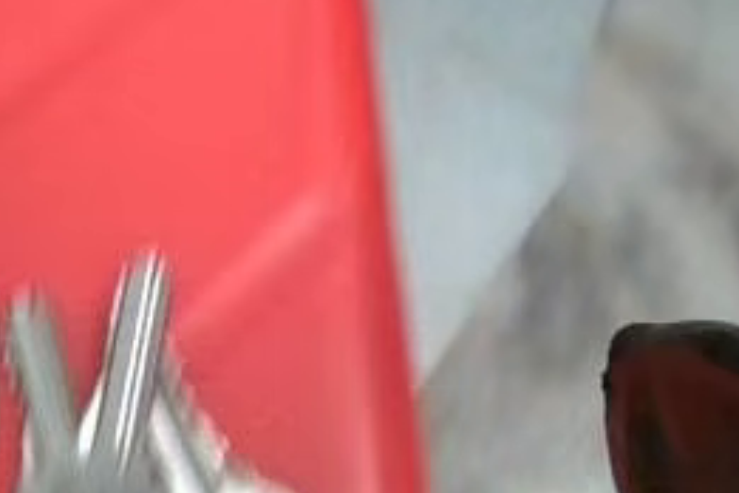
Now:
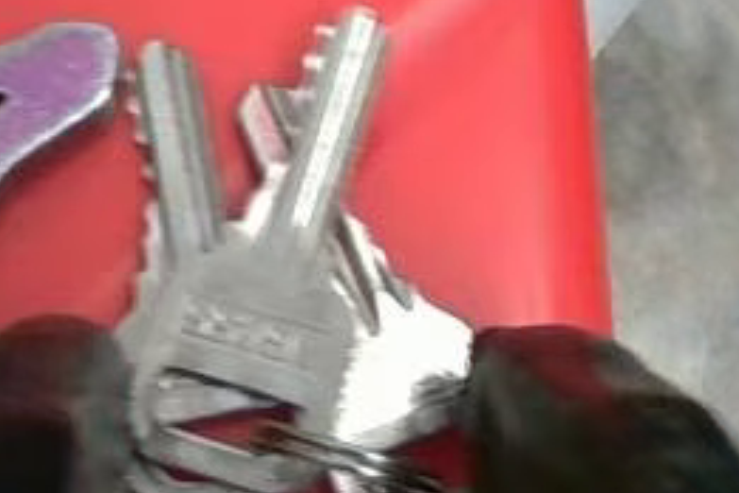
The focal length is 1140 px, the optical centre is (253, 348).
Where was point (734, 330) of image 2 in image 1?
hidden
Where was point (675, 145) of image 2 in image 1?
[604, 312]
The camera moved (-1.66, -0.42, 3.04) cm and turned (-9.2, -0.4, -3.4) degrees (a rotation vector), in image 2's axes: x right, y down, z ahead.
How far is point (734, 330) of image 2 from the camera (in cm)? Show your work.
Same point in image 1: hidden, so can't triangulate
Depth by eye ≈ 58.8 cm
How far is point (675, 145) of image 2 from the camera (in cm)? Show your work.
Same point in image 1: (604, 312)
Lens distortion: small
Without the rotation = (604, 312) rotated by (9.2, 0.4, 3.4) degrees = (626, 148)
Shift in x = 626 − 675 = -49 px
Pixels from centre = 626 − 253 = 373 px
Depth = (focal length × move right − pixels from centre × move ahead) ÷ shift = (1140 × (-1.66) − 373 × 3.04) ÷ (-49) = (-1892.4 − 1133.92) ÷ (-49) = -3026.32 ÷ (-49) = 61.8 cm
